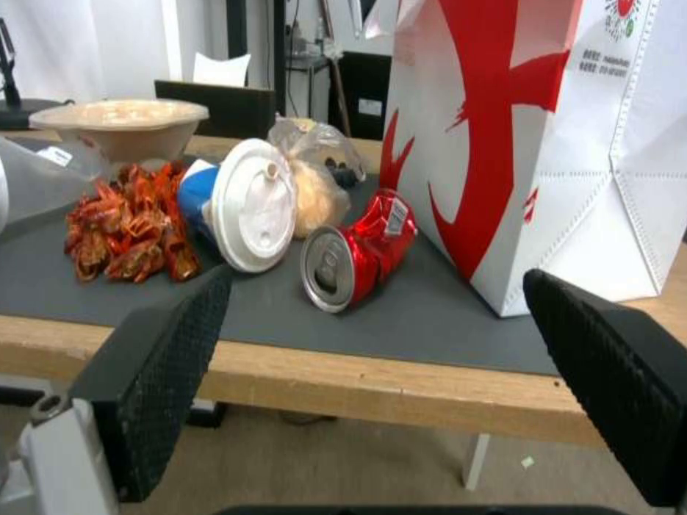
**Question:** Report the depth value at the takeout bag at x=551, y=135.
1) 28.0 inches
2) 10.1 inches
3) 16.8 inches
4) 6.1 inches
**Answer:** 2

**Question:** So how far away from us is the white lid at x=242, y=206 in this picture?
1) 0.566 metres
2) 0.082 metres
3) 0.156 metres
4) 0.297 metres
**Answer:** 4

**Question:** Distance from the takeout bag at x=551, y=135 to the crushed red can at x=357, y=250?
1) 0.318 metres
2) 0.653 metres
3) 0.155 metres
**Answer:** 3

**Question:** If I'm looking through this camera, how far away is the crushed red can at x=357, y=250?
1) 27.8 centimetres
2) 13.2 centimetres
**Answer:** 1

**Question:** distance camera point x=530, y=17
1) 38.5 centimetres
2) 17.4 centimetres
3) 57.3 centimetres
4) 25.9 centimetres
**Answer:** 4

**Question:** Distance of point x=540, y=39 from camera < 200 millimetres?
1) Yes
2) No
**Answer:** 2

